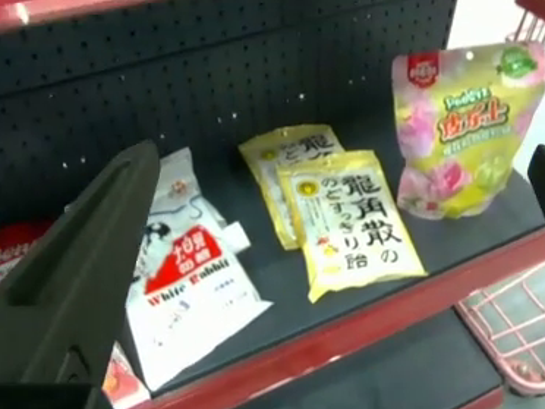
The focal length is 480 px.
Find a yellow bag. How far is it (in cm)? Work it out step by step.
Position in the image: (359, 251)
Endpoints: (297, 235), (395, 210)
Size in pixels = sqrt((395 - 297)^2 + (235 - 210)^2) = 101 px
Physical size ≈ 12.1 cm
Distance = focal length * physical size / size in pixels = 480 * 12.1 / 101 = 57.5 cm
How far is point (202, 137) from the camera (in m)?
0.64
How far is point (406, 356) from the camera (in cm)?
87.3
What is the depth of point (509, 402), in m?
0.93
